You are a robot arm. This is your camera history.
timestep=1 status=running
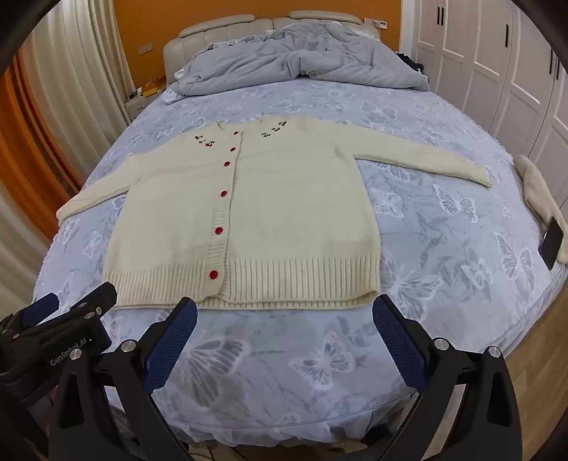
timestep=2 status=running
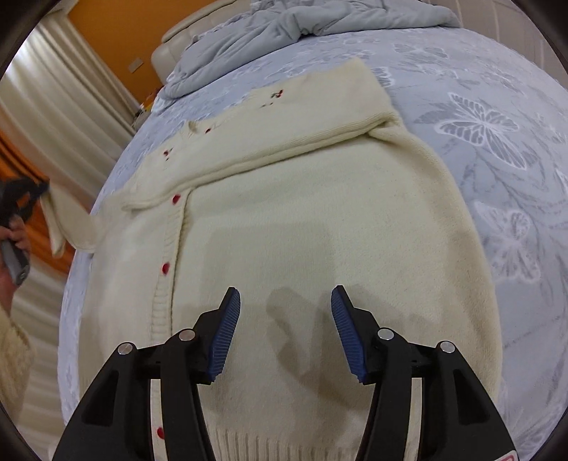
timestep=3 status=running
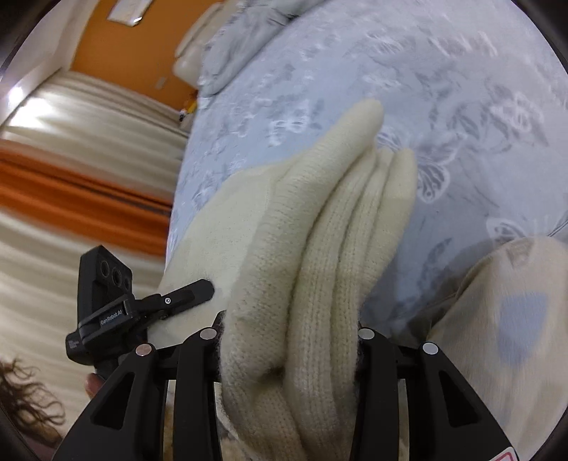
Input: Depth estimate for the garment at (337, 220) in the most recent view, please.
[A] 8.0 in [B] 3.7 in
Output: [B] 3.7 in
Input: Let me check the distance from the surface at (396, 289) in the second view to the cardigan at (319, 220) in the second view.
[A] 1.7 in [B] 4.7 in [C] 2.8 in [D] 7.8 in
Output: [C] 2.8 in
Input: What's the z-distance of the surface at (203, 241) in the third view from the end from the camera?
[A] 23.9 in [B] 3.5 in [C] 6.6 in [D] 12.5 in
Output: [D] 12.5 in
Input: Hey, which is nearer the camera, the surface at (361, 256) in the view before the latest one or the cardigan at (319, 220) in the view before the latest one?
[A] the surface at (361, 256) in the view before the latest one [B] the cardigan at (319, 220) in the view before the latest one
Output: [A] the surface at (361, 256) in the view before the latest one
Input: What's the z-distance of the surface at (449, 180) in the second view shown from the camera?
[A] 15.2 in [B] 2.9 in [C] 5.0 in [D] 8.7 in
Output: [C] 5.0 in
